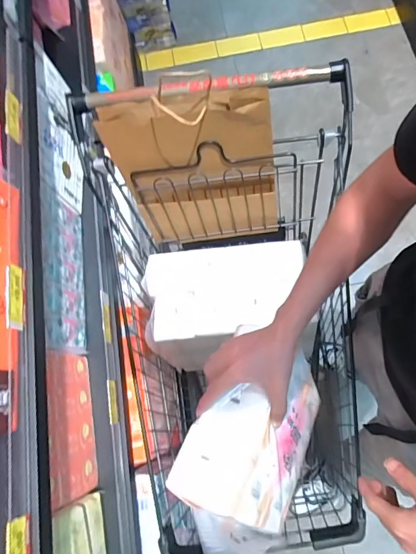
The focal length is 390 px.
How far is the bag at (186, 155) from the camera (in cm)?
68.1
